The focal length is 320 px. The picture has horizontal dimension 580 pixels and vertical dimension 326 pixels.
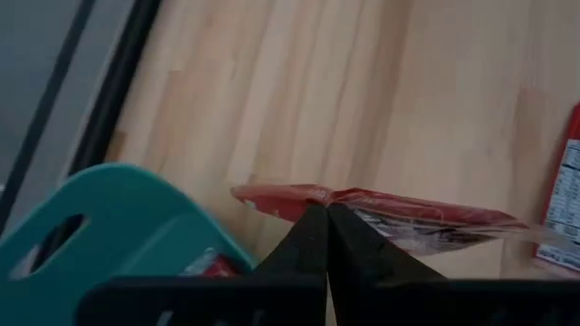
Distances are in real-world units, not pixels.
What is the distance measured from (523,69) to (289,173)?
24.2 cm

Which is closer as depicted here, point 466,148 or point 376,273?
point 376,273

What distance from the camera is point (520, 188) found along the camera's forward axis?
0.878ft

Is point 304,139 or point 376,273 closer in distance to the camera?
point 376,273

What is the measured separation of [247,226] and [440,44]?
256 mm

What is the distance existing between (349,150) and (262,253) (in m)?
0.123

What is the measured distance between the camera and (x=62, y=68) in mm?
367

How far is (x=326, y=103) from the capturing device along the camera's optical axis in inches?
12.21

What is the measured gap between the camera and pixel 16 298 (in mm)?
228

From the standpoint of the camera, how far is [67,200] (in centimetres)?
20.7

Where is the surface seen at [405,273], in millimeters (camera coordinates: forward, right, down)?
(59, 22, 21)

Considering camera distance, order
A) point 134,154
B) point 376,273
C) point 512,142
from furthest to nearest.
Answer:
1. point 134,154
2. point 512,142
3. point 376,273

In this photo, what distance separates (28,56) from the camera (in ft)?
1.241

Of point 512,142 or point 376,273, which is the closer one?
point 376,273

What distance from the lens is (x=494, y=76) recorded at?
0.293 meters

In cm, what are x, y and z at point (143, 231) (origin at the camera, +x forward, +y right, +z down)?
(28.3, -12.9, 6.1)

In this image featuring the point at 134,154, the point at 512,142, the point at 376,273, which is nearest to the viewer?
the point at 376,273

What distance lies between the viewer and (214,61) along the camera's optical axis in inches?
13.33

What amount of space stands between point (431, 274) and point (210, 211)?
0.863 ft

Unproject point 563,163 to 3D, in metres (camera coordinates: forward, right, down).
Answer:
(0.257, 0.230, 0.000)

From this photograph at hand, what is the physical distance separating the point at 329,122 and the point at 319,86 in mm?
40

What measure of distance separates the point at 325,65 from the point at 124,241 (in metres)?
0.246

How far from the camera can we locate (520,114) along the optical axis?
0.282 m
